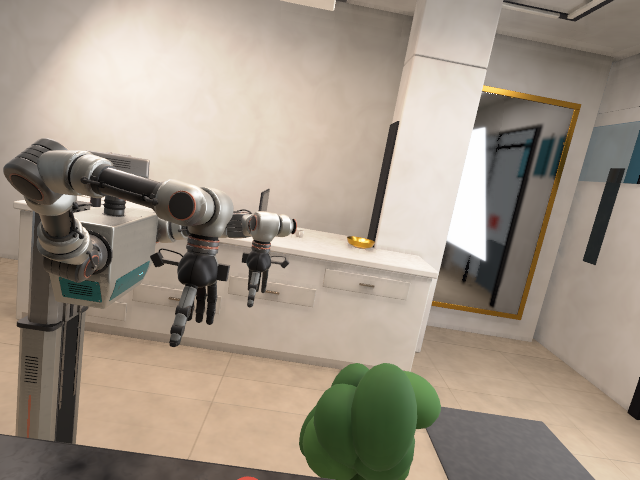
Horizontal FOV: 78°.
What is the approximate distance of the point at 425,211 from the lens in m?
3.61

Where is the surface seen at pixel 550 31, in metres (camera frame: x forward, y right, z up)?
(3.854, 2.234, 2.021)

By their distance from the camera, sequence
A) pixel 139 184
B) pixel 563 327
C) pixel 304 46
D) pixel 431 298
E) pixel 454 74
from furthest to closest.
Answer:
pixel 563 327, pixel 304 46, pixel 431 298, pixel 454 74, pixel 139 184

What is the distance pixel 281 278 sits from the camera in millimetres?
3124

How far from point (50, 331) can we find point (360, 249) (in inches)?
99.62

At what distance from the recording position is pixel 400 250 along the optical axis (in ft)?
12.04

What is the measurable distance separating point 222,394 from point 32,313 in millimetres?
1620

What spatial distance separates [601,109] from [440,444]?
4053mm

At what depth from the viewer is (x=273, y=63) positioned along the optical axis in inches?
162.22

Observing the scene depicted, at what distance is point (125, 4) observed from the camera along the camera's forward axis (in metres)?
3.99

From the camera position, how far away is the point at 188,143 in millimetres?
4246

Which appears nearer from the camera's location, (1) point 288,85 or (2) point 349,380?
(2) point 349,380

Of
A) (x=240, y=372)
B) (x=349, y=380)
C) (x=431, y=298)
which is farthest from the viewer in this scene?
(x=431, y=298)

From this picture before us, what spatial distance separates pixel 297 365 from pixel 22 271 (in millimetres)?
2254

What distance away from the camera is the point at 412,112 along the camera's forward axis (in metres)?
3.45

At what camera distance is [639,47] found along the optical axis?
385.6 cm

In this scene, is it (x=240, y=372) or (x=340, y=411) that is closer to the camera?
(x=340, y=411)

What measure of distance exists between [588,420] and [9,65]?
6279mm

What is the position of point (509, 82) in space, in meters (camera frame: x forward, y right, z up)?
(4.209, 2.006, 1.667)

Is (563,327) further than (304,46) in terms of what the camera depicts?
Yes

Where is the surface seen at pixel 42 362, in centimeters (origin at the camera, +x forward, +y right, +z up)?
(128.7, -89.8, -39.6)

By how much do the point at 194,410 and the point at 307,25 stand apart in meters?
3.68

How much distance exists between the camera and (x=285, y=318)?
3.19 m
